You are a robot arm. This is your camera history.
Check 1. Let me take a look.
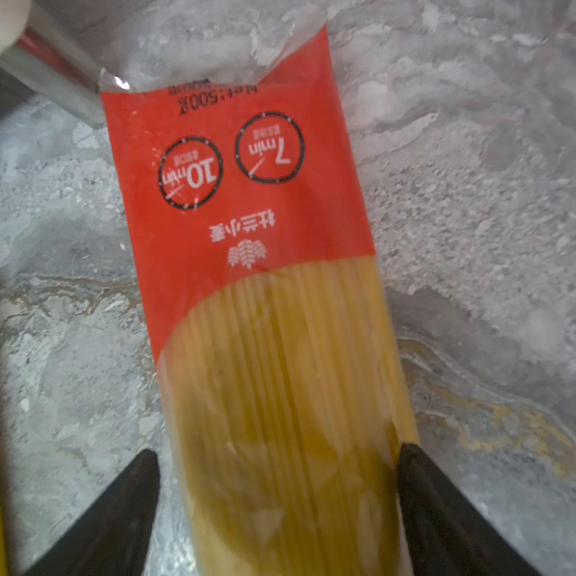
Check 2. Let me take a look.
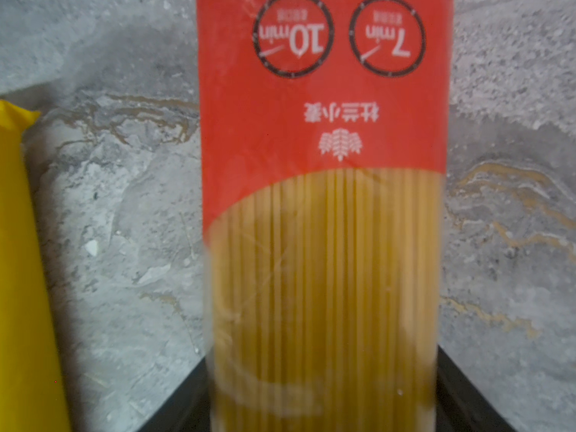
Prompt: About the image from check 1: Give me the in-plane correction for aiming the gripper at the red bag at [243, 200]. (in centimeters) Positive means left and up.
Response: (0.7, 6.6)

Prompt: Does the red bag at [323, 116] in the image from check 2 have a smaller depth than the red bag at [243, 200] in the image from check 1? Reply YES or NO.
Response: YES.

